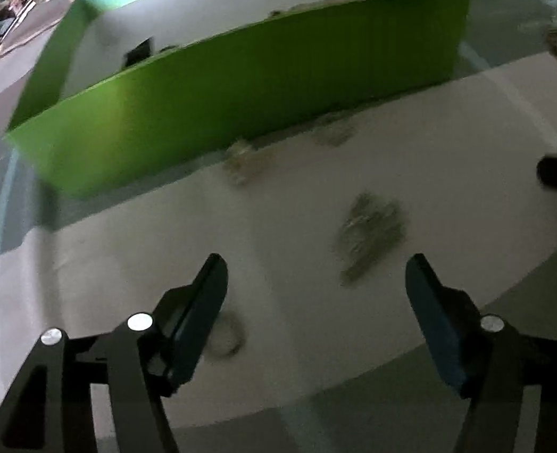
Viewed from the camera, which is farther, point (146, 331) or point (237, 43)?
point (237, 43)

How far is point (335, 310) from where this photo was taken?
0.453ft

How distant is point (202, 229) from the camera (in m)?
0.166

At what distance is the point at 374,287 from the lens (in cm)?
14.0

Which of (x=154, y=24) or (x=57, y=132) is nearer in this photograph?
(x=57, y=132)

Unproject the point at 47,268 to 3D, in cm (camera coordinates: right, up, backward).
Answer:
(-14.7, -3.3, -17.0)

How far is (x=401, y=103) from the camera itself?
181 millimetres

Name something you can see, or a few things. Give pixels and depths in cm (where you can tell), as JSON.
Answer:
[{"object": "small ring", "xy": [225, 337]}, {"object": "cloth", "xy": [501, 166], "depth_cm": 15.1}, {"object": "green box", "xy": [235, 92], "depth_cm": 15.2}]

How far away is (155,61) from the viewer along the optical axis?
122mm

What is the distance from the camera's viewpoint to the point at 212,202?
17.2cm

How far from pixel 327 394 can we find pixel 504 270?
0.099m

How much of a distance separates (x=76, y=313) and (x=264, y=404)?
113mm

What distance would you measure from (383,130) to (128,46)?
254 millimetres

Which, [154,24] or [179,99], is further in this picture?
[154,24]

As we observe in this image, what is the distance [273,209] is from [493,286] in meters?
0.115

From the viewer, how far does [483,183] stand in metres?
0.149

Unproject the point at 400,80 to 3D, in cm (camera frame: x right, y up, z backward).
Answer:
(7.2, 8.7, -17.2)

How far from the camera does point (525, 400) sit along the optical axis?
10.1cm
